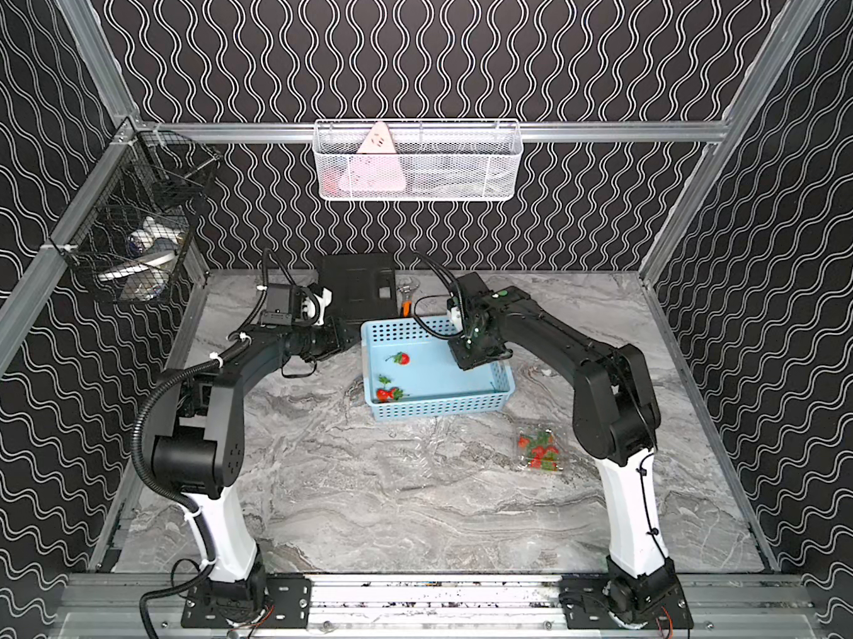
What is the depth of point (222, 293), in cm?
118.6
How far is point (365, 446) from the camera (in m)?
0.930
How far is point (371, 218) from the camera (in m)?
1.152
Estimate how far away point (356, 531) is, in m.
0.833
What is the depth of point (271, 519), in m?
0.844
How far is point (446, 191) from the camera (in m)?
0.918
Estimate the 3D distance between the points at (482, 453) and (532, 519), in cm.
14.5
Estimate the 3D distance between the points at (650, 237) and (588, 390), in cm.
80.0
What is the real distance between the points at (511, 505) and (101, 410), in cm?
77.3
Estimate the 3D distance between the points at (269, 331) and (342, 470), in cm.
32.7
